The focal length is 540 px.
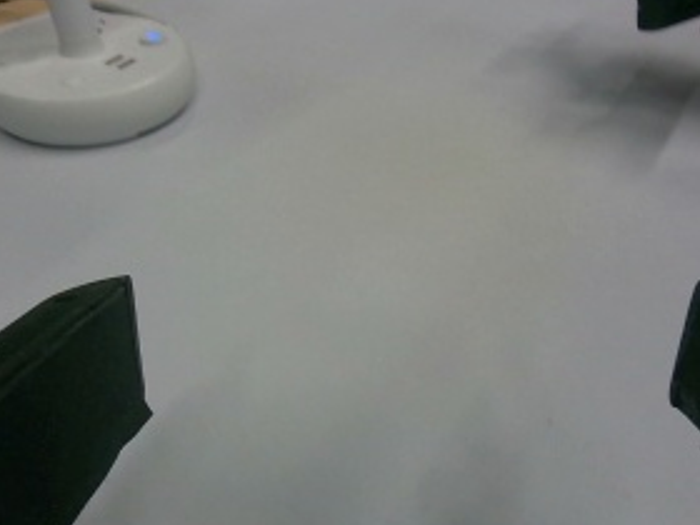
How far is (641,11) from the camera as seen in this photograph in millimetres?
290

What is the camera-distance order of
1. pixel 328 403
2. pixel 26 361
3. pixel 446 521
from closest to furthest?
pixel 26 361 < pixel 446 521 < pixel 328 403

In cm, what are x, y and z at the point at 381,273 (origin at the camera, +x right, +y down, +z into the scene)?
(1.4, 0.5, 23.6)

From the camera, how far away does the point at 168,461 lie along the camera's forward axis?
17.1 centimetres

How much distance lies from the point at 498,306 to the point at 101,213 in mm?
185

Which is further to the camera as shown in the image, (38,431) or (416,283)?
(416,283)

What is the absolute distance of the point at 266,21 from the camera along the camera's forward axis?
43.4 centimetres

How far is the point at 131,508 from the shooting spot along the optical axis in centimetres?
15.9

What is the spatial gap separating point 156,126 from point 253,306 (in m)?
0.144

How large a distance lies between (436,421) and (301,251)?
9.8 cm

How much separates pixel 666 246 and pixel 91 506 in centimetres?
26.2

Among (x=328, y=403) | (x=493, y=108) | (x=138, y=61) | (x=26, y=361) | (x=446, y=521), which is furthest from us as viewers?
(x=493, y=108)

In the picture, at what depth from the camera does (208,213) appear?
10.20 inches

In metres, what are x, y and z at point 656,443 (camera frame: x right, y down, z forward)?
(0.105, 0.062, 0.183)

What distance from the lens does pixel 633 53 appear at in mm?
423

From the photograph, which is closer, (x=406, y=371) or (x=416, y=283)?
(x=406, y=371)

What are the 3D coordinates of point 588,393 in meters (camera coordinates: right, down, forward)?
(0.088, 0.048, 0.196)

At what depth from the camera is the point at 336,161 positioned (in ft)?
0.975

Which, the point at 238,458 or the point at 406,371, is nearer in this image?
the point at 238,458

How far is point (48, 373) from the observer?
0.223 feet

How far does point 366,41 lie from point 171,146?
0.191 m

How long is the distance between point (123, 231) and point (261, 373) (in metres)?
0.103

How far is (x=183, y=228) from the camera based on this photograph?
0.250 meters
